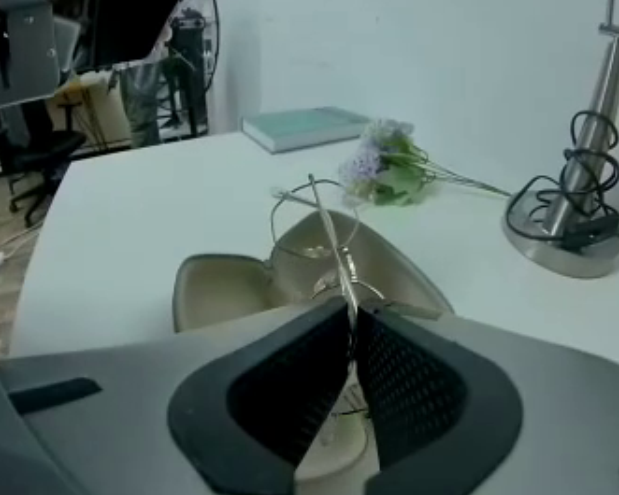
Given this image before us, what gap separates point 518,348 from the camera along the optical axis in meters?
0.068

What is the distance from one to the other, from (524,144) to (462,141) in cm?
10.6

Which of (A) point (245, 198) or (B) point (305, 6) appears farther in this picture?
(B) point (305, 6)

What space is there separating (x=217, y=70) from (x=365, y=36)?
1299 millimetres

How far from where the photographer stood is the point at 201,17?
37.73 inches

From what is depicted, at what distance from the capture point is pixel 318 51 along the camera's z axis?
62.1cm

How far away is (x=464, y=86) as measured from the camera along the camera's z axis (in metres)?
0.349

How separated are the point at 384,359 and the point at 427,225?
0.803ft

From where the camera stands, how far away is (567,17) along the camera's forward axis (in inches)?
7.09

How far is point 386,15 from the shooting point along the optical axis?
0.407 meters

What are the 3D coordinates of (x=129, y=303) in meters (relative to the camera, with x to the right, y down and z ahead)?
(-0.154, 0.055, 0.239)

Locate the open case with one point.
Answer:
[234, 288]

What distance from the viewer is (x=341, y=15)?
504 mm

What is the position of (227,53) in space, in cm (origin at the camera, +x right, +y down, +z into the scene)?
(-46.5, -96.3, 121.8)

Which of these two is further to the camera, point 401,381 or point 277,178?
point 277,178

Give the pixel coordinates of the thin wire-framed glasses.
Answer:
(316, 217)

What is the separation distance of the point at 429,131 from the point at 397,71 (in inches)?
5.41

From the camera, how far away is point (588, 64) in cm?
19.1

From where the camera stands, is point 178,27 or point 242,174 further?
point 178,27
